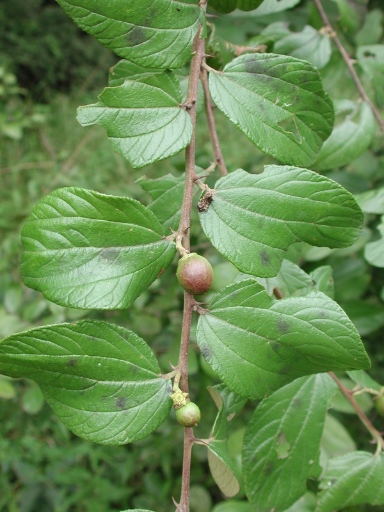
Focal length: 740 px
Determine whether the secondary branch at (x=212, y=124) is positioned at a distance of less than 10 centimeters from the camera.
Nope
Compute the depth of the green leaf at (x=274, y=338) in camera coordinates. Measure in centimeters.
21.8 centimeters
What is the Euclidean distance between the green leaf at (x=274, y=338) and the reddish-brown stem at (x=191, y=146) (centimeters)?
6.5 centimeters
